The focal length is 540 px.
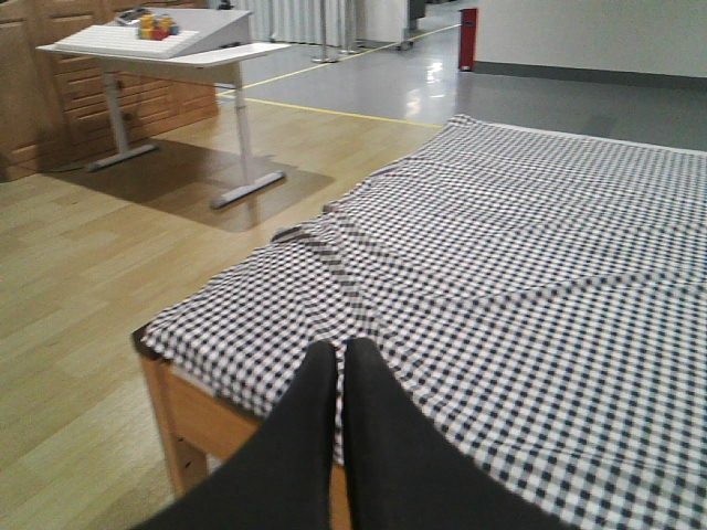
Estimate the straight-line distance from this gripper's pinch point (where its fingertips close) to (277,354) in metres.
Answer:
0.733

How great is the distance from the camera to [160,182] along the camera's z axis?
9.493 ft

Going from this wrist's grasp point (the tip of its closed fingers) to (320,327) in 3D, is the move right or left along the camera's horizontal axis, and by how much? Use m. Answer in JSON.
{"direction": "left", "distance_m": 0.036}

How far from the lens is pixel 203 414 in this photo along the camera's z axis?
3.057 ft

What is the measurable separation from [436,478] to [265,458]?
23mm

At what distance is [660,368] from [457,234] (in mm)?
473

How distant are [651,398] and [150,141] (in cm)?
335.4

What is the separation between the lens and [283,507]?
61 mm

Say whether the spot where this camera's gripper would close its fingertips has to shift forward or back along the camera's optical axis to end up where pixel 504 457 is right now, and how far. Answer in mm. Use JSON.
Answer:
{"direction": "forward", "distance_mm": 529}

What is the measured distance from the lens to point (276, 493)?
0.211ft

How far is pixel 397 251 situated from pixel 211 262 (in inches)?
46.66

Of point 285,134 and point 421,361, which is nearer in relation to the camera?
point 421,361

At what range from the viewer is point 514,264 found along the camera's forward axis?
1.045 meters

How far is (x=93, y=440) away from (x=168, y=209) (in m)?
1.418

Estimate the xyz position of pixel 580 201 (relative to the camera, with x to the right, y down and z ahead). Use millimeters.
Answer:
(561, -95, 1299)

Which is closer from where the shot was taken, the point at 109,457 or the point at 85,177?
the point at 109,457

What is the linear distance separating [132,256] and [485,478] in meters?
2.263

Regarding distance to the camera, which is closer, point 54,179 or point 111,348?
point 111,348

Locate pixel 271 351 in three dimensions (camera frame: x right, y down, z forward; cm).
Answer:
(-11.0, 17.0, 84.2)

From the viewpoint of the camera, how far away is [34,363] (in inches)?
62.96

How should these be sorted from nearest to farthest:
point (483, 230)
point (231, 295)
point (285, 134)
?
point (231, 295)
point (483, 230)
point (285, 134)

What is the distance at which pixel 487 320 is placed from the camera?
0.886 m

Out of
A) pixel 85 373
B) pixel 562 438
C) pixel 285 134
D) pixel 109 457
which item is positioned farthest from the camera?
pixel 285 134

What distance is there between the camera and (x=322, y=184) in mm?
2811

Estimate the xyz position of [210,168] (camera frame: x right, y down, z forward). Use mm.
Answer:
(-745, -414, 3078)

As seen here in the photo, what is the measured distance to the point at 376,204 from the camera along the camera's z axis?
4.319ft

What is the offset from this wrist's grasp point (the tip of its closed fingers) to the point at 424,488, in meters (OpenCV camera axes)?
(0.010, 0.000, -0.054)
